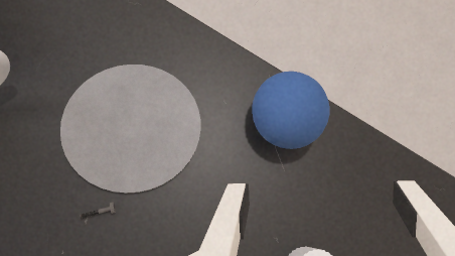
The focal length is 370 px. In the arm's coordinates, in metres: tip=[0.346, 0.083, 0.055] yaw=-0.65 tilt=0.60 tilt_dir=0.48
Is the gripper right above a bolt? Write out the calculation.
Bolt: at (100, 211)
Spot straight below the gripper: (251, 205)
Error right in the image ≈ -0.102 m
Error up in the image ≈ -0.003 m
Image right, in the arm's axes = (cos(yaw), sin(yaw)) = (cos(-0.65), sin(-0.65)) = (0.796, -0.605)
Image up, in the arm's axes = (-sin(yaw), cos(yaw)) = (0.605, 0.796)
Move = error right × image right + error up × image up = -0.102 × (0.796, -0.605) + (-0.003) × (0.605, 0.796) = (-0.083, 0.059) m
Goal = tip + move = (0.346, 0.083) + (-0.083, 0.059) = (0.263, 0.142) m
Distance to move = √((-0.083)² + 0.059²) = 0.102 m
Lined up (within 0.02 m)? 0.102 ≥ 0.02, so no
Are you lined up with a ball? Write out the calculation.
Ball: at (290, 110)
Spot straight below the gripper: (251, 205)
Error right in the image ≈ 0.014 m
Error up in the image ≈ 0.059 m
Image right, in the arm's axes = (cos(yaw), sin(yaw)) = (cos(-0.65), sin(-0.65)) = (0.796, -0.605)
Image up, in the arm's axes = (-sin(yaw), cos(yaw)) = (0.605, 0.796)
Move = error right × image right + error up × image up = 0.014 × (0.796, -0.605) + 0.059 × (0.605, 0.796) = (0.047, 0.038) m
Goal = tip + move = (0.346, 0.083) + (0.047, 0.038) = (0.393, 0.121) m
Distance to move = √(0.047² + 0.038²) = 0.060 m
Lined up (within 0.02 m)? 0.060 ≥ 0.02, so no
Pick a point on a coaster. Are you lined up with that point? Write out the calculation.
Coaster: at (130, 128)
Spot straight below the gripper: (251, 205)
Error right in the image ≈ -0.089 m
Error up in the image ≈ 0.053 m
Image right, in the arm's axes = (cos(yaw), sin(yaw)) = (cos(-0.65), sin(-0.65)) = (0.796, -0.605)
Image up, in the arm's axes = (-sin(yaw), cos(yaw)) = (0.605, 0.796)
Move = error right × image right + error up × image up = -0.089 × (0.796, -0.605) + 0.053 × (0.605, 0.796) = (-0.039, 0.096) m
Goal = tip + move = (0.346, 0.083) + (-0.039, 0.096) = (0.307, 0.179) m
Distance to move = √((-0.039)² + 0.096²) = 0.104 m
Lined up (within 0.02 m)? 0.104 ≥ 0.02, so no
